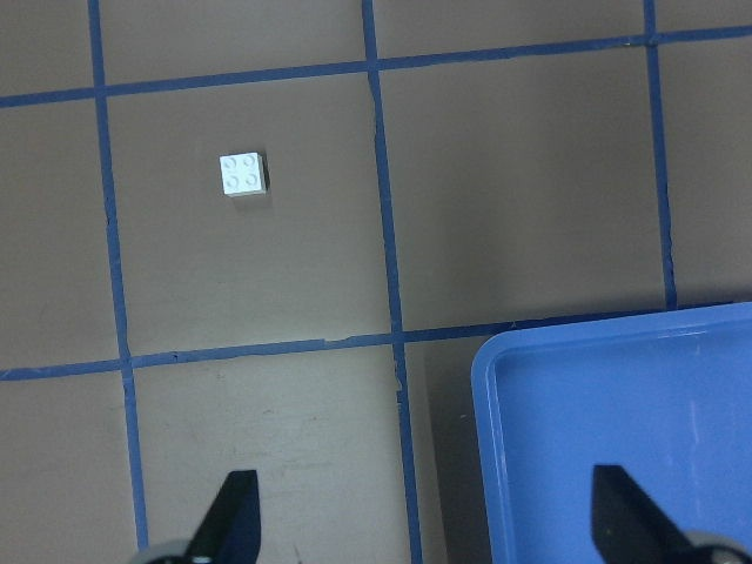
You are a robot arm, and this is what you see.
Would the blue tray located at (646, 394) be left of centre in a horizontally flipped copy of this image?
yes
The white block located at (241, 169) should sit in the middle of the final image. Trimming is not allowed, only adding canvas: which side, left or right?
left
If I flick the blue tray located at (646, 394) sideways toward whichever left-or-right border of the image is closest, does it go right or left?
right
